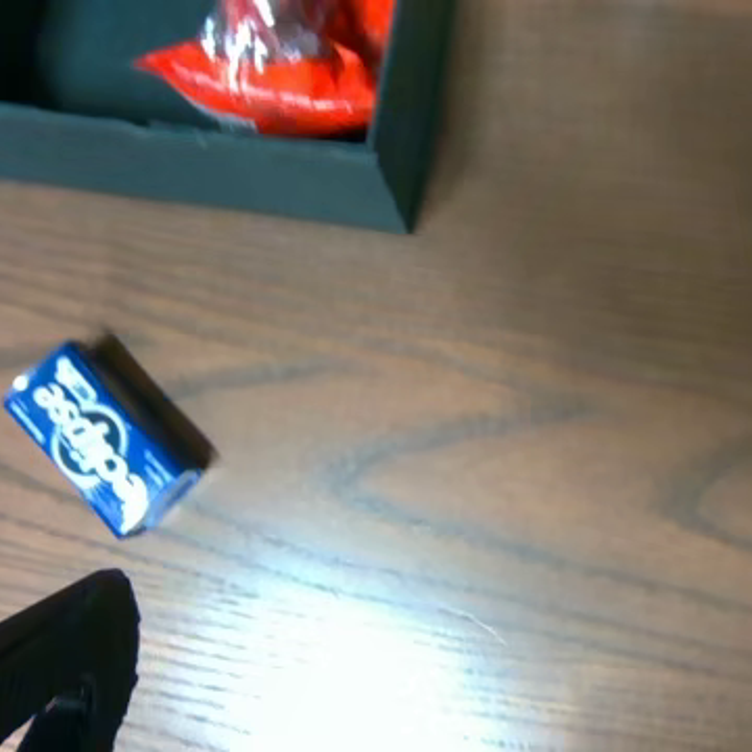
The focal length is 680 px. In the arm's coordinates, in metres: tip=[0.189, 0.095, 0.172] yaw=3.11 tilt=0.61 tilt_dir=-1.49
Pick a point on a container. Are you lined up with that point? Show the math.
Container: at (130, 145)
Going straight down, the gripper lands at: (494, 537)
Offset right in the picture ~ -0.126 m
Offset up in the picture ~ 0.139 m
Picture right, in the arm's axes = (cos(yaw), sin(yaw)) = (cos(3.11), sin(3.11)) = (-1.000, 0.032)
Picture up, in the arm's axes = (-sin(yaw), cos(yaw)) = (-0.032, -1.000)
Move = offset right * picture right + offset up * picture up = -0.126 * (-1.000, 0.032) + 0.139 * (-0.032, -1.000) = (0.122, -0.143) m
Target = tip + move = (0.189, 0.095) + (0.122, -0.143) = (0.311, -0.048) m
Length of the move = sqrt(0.122**2 + (-0.143)**2) = 0.188 m
Lined up (within 0.02 m)? 0.188 >= 0.02, so no
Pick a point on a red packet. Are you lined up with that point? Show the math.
Red packet: at (280, 59)
Going straight down, the gripper lands at: (494, 537)
Offset right in the picture ~ -0.073 m
Offset up in the picture ~ 0.171 m
Picture right, in the arm's axes = (cos(yaw), sin(yaw)) = (cos(3.11), sin(3.11)) = (-1.000, 0.032)
Picture up, in the arm's axes = (-sin(yaw), cos(yaw)) = (-0.032, -1.000)
Move = offset right * picture right + offset up * picture up = -0.073 * (-1.000, 0.032) + 0.171 * (-0.032, -1.000) = (0.068, -0.173) m
Target = tip + move = (0.189, 0.095) + (0.068, -0.173) = (0.257, -0.078) m
Length of the move = sqrt(0.068**2 + (-0.173)**2) = 0.186 m
Lined up (within 0.02 m)? 0.186 >= 0.02, so no
